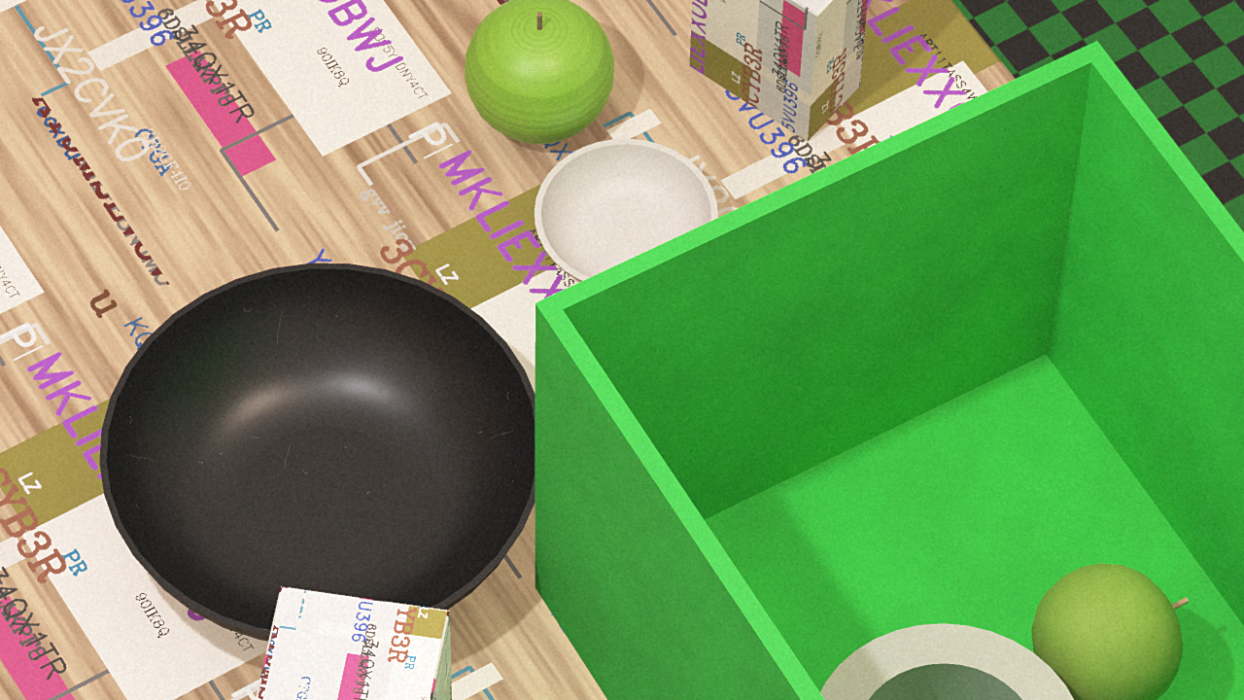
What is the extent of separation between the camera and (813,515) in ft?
7.22

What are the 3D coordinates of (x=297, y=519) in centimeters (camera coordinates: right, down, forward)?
(-13.9, 7.3, 219.6)

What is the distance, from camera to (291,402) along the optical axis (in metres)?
2.23

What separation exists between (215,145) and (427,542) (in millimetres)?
232

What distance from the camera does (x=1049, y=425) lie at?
2229mm

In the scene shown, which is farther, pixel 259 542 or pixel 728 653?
pixel 259 542

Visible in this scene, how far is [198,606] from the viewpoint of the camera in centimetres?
212.1

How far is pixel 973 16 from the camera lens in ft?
10.91

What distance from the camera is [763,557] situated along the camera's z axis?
219.0 centimetres

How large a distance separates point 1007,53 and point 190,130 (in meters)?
1.10

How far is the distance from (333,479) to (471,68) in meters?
0.20

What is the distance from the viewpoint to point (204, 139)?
2308 millimetres

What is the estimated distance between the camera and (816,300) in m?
2.10

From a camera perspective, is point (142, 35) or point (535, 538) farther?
point (142, 35)

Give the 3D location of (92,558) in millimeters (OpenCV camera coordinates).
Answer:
(-226, 89, 2189)

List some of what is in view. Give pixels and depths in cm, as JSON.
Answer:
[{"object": "bowl", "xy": [320, 444], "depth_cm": 221.6}]

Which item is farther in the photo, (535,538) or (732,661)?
(535,538)

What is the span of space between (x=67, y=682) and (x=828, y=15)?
44.0 centimetres
